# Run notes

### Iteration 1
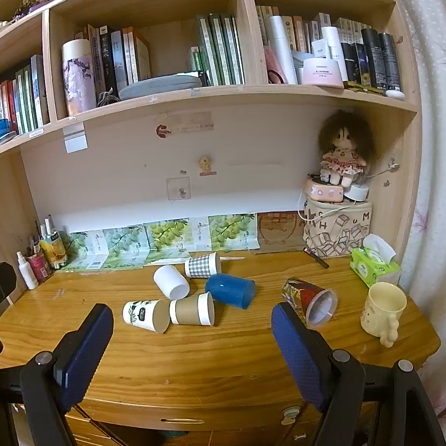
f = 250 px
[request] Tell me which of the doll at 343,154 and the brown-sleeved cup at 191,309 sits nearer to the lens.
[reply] the brown-sleeved cup

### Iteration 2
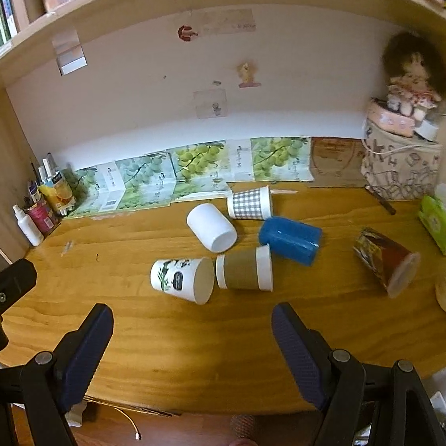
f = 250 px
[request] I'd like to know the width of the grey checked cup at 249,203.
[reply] 5.9 centimeters
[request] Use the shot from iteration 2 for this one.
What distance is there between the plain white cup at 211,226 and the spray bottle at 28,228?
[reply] 49.7 centimeters
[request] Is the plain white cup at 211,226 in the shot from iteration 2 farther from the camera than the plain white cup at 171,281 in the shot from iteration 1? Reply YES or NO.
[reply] NO
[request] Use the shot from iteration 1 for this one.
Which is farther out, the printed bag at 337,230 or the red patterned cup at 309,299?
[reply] the printed bag
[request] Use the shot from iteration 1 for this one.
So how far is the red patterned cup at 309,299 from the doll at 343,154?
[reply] 42.1 centimeters
